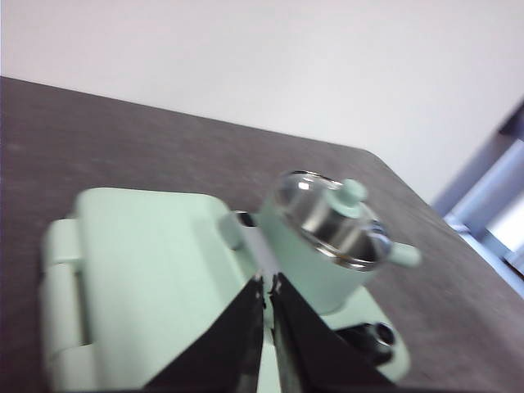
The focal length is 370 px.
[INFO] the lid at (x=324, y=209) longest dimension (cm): 14.9
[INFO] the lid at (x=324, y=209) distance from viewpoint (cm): 41.6
